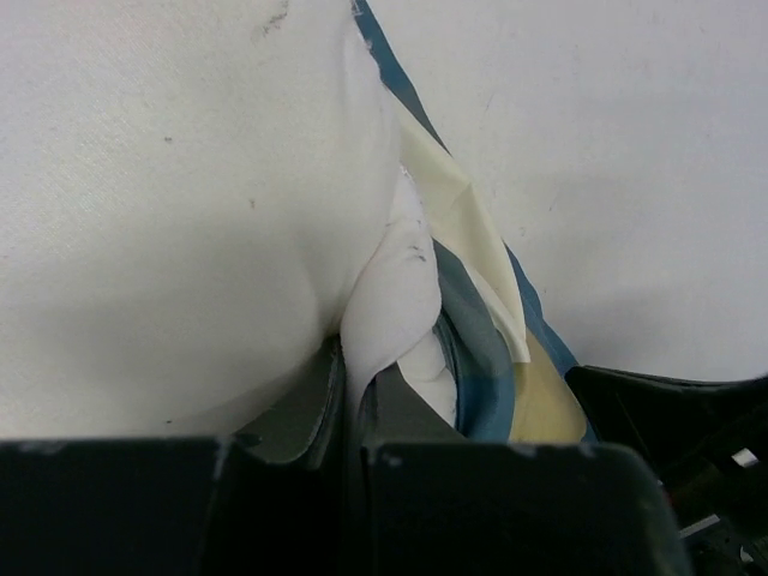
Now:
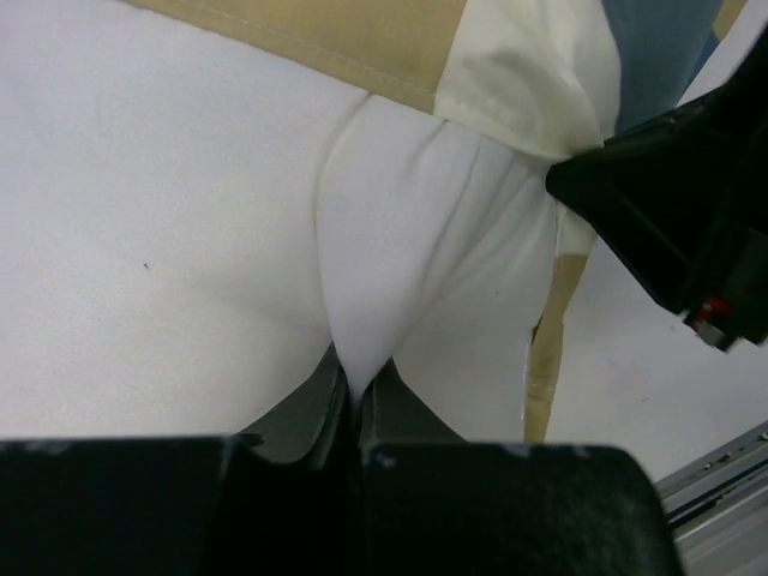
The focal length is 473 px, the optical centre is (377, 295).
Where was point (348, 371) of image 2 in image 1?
on the gripper
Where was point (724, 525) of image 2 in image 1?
out of view
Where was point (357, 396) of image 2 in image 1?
on the gripper
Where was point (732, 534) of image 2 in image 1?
out of view
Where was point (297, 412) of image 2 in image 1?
on the gripper
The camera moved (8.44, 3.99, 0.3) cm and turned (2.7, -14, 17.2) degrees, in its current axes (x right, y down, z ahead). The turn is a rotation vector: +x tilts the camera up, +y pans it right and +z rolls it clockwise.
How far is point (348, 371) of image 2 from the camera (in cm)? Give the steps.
Same point in image 1: it moves with the camera, so can't triangulate
Estimated depth ≈ 11.2 cm
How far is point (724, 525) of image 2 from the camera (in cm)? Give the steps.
Same point in image 1: out of view, so can't triangulate
Estimated depth ≈ 33.6 cm
